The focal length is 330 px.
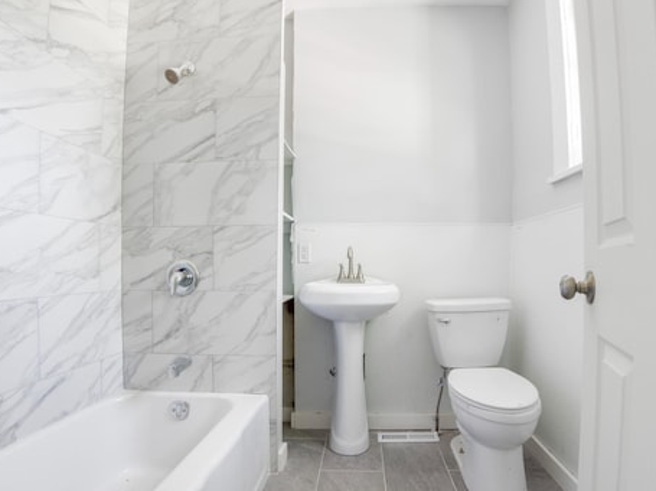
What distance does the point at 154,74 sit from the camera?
5.26 ft

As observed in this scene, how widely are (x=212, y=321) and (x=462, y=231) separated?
1.39 m

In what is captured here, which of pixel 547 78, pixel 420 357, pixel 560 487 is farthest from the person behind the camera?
pixel 420 357

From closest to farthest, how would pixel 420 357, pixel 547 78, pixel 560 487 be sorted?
1. pixel 560 487
2. pixel 547 78
3. pixel 420 357

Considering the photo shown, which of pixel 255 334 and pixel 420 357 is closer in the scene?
pixel 255 334

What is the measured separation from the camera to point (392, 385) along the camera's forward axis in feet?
5.98

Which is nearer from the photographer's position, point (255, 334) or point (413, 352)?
point (255, 334)

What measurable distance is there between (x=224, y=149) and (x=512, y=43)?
5.54ft

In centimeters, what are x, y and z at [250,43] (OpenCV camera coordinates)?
(-34, -90, 155)

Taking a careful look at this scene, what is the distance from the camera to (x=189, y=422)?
55.5 inches

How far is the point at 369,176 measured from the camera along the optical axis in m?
1.91

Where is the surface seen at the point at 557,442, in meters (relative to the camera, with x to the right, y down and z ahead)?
(1.00, 0.86, 1.35)

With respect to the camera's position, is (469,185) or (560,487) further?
(469,185)

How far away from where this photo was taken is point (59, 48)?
130cm

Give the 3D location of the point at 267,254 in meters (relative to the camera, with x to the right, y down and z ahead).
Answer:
(-0.26, 0.04, 1.49)

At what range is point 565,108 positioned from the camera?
55.3 inches

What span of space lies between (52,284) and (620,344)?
1633 millimetres

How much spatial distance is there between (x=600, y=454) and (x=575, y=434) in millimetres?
897

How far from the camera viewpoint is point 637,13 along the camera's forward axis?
485 millimetres

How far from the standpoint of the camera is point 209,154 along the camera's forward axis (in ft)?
5.09

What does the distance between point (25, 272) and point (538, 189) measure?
2.09m

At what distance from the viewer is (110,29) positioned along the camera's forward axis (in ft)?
5.04

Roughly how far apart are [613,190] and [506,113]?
1550 millimetres
